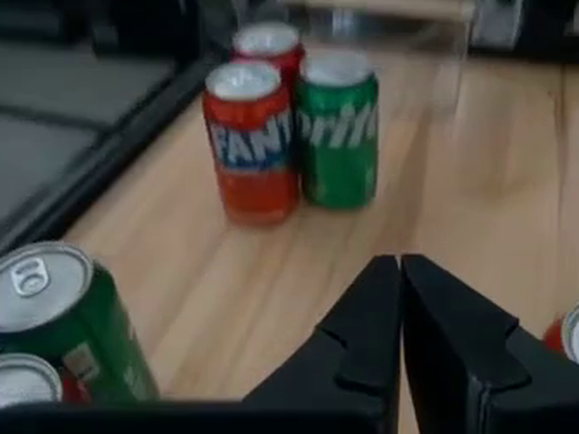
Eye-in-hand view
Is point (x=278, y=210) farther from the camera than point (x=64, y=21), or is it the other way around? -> point (x=64, y=21)
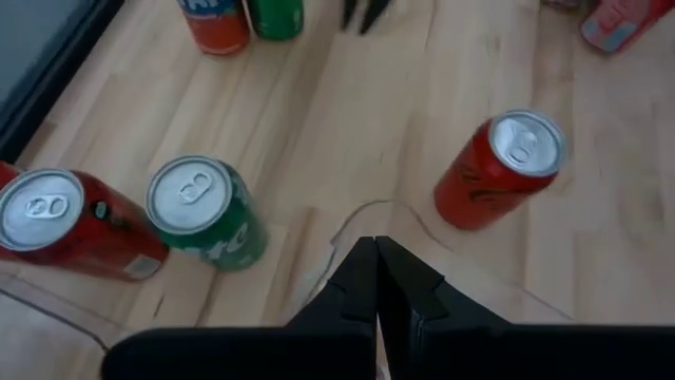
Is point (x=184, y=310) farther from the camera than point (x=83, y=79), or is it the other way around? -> point (x=83, y=79)
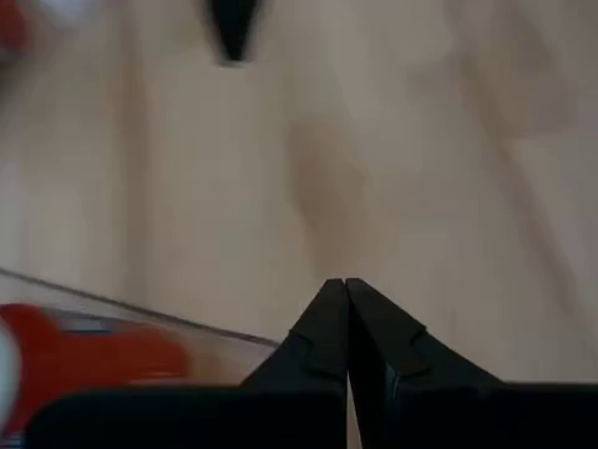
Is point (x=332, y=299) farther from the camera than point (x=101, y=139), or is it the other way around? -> point (x=101, y=139)
